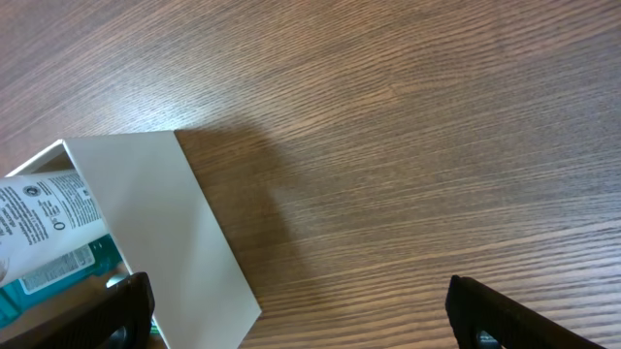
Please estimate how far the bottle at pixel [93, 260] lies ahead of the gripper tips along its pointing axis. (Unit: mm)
145 mm
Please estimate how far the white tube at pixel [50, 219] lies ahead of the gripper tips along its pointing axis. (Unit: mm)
85 mm
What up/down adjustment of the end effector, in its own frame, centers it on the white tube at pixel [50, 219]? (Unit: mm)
down: 31 mm
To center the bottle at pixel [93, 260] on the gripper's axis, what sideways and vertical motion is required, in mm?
left: 189 mm and down: 112 mm
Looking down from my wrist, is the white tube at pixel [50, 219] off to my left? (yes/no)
yes
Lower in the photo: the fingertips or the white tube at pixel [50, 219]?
the fingertips
